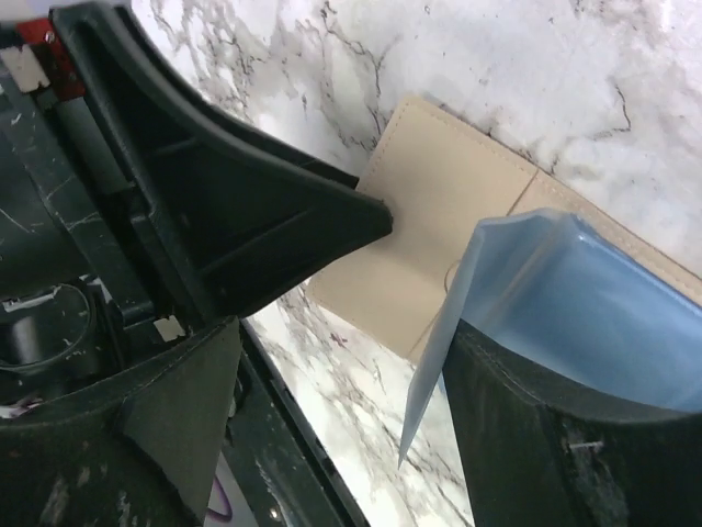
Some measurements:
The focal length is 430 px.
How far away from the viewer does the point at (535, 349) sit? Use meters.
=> approx. 0.15 meters
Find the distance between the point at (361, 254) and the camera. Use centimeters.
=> approx. 19 centimeters
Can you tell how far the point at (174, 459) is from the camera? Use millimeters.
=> approx. 95 millimeters
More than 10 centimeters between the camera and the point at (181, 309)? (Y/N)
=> Y
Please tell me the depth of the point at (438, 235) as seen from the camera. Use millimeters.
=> approx. 177 millimeters
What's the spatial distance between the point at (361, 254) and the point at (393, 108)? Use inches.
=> approx. 3 inches
